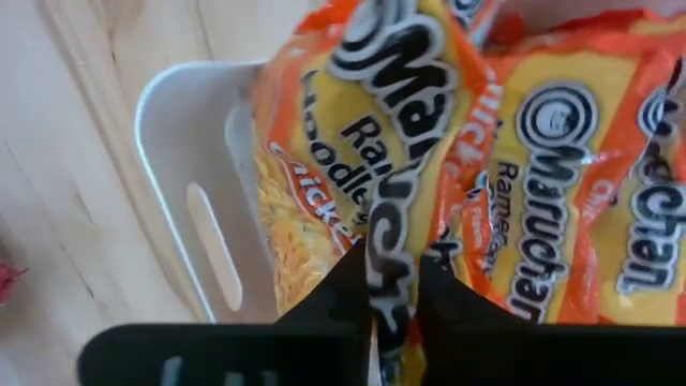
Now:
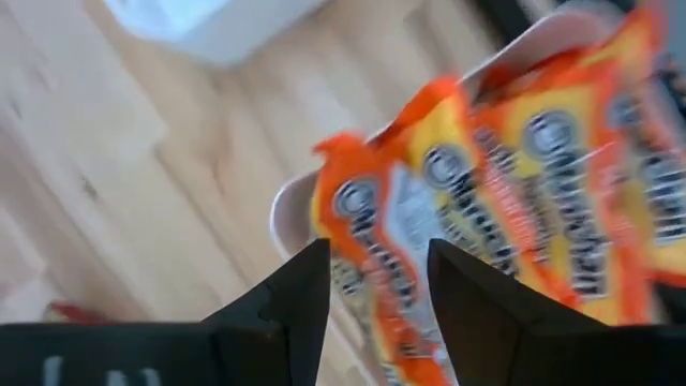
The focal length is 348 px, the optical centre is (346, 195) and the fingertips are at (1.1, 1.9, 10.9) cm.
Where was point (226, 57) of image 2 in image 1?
out of view
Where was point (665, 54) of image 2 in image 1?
out of view
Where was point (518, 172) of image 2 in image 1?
[498, 150]
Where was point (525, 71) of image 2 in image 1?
[545, 30]
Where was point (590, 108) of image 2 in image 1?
[622, 95]
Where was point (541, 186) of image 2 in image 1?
[517, 179]
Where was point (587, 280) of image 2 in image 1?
[523, 308]
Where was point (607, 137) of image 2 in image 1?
[622, 142]
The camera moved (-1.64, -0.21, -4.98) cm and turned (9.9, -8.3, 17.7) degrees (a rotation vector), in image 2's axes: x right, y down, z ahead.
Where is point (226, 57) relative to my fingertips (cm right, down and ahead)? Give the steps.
Same point in image 1: out of view, so can't triangulate
Estimated depth: about 22.4 cm
Right of the camera = (x - centre x) * depth / focal length = (226 - 346) * 22.4 / 348 = -7.7 cm
Down from the camera = (y - centre y) * depth / focal length = (57 - 195) * 22.4 / 348 = -8.9 cm
Offset = (right, down, depth) - fingertips = (-7.7, -8.9, 22.4) - (1.1, 1.9, 10.9) = (-8.8, -10.8, 11.5) cm
Between the fingers? no
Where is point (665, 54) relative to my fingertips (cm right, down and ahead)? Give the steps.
Same point in image 1: out of view, so can't triangulate
Estimated depth: about 15.3 cm
Right of the camera: about 14.2 cm
Down from the camera: about -6.3 cm
Offset = (right, down, depth) - fingertips = (14.2, -6.3, 15.3) - (1.1, 1.9, 10.9) = (13.1, -8.2, 4.4) cm
Between the fingers? no
